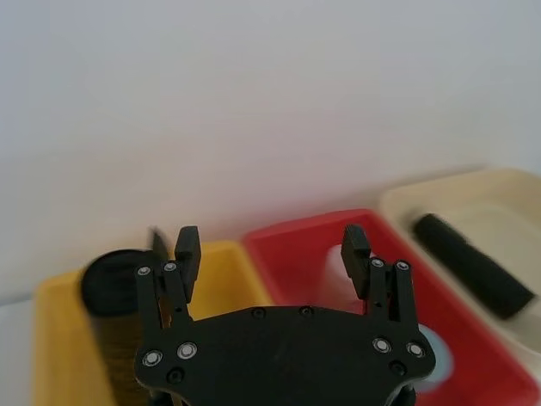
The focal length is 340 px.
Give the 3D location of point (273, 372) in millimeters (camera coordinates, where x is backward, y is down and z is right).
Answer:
(-100, 50, 1)

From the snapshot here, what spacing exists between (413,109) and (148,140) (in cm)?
34.6

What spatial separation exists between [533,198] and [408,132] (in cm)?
29.0

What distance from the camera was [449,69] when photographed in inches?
17.43

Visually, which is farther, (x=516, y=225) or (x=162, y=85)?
(x=516, y=225)

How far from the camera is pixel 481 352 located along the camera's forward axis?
34.0cm

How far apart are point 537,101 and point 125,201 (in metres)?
0.659

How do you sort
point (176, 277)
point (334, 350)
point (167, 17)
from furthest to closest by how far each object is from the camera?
point (167, 17)
point (176, 277)
point (334, 350)

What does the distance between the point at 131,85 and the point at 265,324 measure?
0.246 meters

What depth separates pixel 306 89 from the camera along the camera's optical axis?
0.354 metres

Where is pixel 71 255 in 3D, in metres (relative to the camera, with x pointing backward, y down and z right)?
(-0.366, 0.058, -0.217)

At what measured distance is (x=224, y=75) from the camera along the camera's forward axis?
306 mm

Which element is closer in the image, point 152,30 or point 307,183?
point 152,30

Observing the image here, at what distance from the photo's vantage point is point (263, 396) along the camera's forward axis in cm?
9.4

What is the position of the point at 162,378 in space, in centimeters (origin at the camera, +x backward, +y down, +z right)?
(-9.8, 5.1, -3.1)

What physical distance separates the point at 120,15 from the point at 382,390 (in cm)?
28.5

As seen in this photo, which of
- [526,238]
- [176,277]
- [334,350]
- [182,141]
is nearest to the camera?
[334,350]

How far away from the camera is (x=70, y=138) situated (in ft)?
0.945

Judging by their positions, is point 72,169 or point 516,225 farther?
point 516,225

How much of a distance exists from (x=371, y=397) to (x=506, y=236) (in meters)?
0.620

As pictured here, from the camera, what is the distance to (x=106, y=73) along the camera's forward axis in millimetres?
268

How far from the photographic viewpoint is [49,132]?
0.277m

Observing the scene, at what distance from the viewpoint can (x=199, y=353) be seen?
0.345 feet
